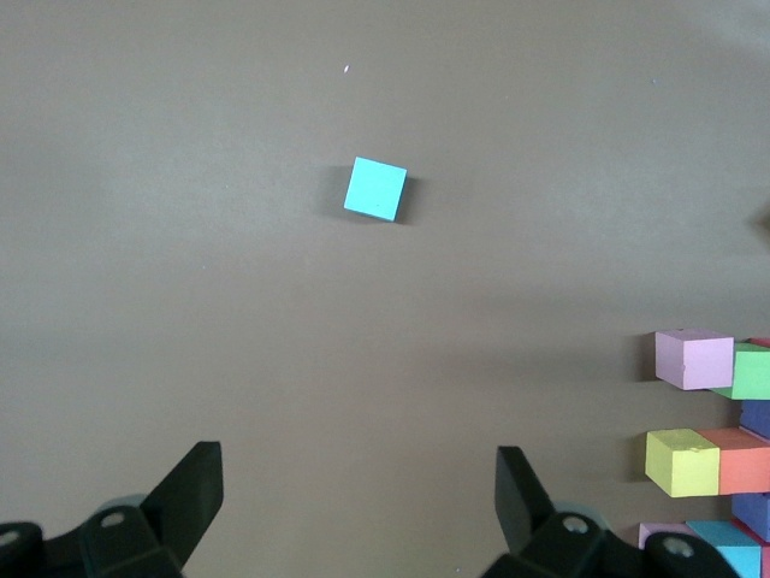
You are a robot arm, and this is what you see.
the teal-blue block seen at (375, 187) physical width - 5.8 cm.
